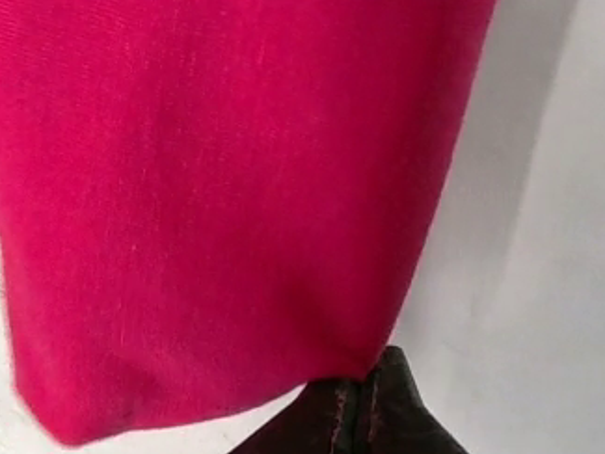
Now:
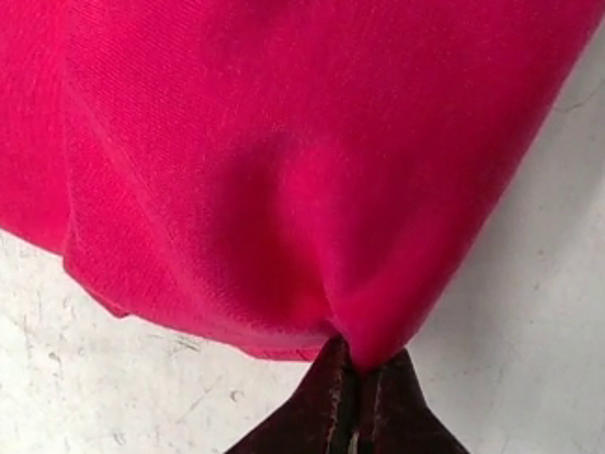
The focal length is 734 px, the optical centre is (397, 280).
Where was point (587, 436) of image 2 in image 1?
[455, 333]
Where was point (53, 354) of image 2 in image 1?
out of view
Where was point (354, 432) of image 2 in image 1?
on the gripper
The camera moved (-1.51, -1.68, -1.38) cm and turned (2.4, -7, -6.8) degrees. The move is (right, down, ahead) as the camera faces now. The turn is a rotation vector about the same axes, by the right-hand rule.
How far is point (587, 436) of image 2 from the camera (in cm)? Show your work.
In image 1: (455, 333)
Lens distortion: small
Without the rotation = (455, 333) rotated by (-2.4, 7, 6.8) degrees = (538, 377)
Shift in y = 377 - 436 = -59 px
Pixels from centre = 377 - 280 = 97 px
Depth = (focal length * move down - pixels from centre * move ahead) / shift = (734 * (-1.68) - 97 * (-1.38)) / (-59) = (-1233.12 - (-133.86)) / (-59) = -1099.26 / (-59) = 18.6 cm
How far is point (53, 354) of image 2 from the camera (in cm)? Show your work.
In image 1: out of view, so can't triangulate
Depth by eye ~ 20.9 cm
